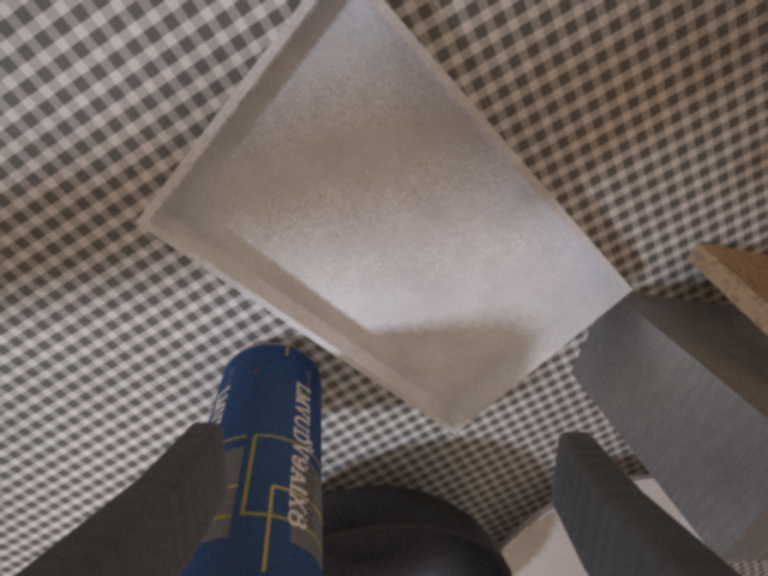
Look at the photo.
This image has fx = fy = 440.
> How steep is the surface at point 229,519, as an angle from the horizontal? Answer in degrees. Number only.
90
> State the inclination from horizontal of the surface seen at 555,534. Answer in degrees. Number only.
0
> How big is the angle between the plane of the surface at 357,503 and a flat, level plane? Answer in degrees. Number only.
67
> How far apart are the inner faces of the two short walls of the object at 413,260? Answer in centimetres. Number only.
19.0
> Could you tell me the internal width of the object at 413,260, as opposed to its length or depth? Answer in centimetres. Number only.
11.8
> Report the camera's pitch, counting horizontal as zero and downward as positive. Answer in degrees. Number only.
61
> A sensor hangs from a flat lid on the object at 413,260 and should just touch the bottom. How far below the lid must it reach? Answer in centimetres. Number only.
1.7
